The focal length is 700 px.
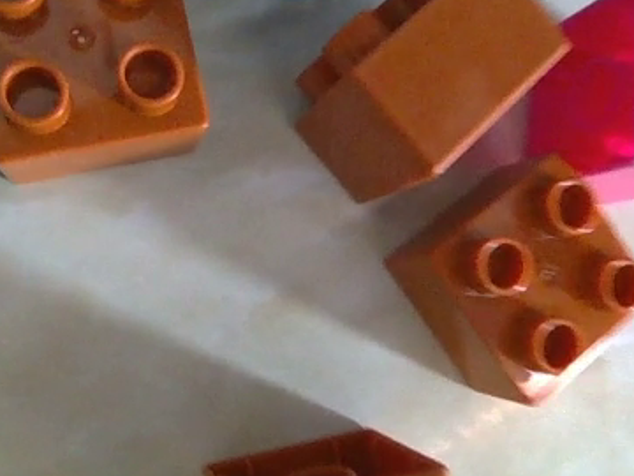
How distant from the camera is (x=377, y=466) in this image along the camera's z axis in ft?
0.373

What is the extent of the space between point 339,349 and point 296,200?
1.11 inches

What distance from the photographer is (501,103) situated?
10.3cm

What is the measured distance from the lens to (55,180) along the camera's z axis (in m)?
0.115

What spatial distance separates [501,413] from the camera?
0.134 m

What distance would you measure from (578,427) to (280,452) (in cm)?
6.1

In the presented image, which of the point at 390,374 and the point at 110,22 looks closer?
the point at 110,22

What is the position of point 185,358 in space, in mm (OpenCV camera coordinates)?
(-23, 21, 118)

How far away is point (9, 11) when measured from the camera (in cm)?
9.1

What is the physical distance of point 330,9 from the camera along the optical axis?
0.430 ft

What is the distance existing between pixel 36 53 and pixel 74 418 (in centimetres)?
5.8

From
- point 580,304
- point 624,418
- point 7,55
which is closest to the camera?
point 7,55

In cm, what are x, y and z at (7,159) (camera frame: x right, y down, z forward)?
(-4.3, -1.1, 9.5)

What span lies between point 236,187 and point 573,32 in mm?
66

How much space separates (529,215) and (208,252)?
5.4 cm

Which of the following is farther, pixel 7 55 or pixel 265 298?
pixel 265 298

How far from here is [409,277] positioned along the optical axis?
0.404 ft

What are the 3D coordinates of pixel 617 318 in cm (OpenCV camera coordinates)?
(5.0, 1.3, 11.7)

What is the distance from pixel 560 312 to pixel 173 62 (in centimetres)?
7.3

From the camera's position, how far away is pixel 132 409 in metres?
0.115

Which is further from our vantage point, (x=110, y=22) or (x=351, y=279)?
(x=351, y=279)

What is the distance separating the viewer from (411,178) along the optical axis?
0.350 feet

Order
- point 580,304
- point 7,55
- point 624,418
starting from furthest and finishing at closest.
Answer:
point 624,418, point 580,304, point 7,55
